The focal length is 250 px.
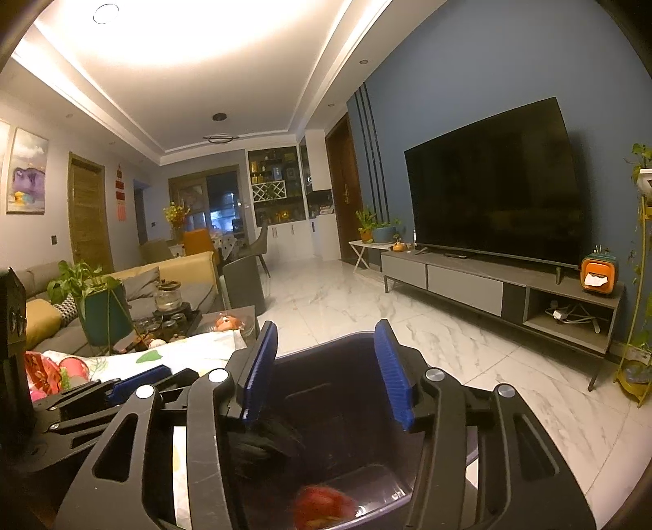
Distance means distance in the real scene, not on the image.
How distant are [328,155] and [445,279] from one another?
341.9cm

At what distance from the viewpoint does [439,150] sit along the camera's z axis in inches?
58.90

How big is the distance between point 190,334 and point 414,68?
2.44 m

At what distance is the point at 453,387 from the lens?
0.06 m

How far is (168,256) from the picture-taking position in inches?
100.01

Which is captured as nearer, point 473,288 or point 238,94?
point 473,288

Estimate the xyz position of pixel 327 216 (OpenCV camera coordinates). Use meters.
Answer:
(0.068, -0.894, 4.391)

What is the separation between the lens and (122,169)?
289.1cm

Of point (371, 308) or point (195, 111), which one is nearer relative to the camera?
point (371, 308)

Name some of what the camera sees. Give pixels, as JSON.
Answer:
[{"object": "black wad", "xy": [261, 444]}]

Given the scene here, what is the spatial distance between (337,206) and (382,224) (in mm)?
1769

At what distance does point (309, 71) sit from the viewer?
2.35 metres

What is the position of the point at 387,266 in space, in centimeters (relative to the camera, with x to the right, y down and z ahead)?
(55.3, -1.3, 213.0)

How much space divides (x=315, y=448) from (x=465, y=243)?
158.4cm

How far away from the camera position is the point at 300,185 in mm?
4719

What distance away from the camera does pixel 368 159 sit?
2826mm

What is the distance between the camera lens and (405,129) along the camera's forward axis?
198.6 cm

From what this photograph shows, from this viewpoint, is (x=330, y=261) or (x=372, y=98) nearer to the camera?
(x=372, y=98)
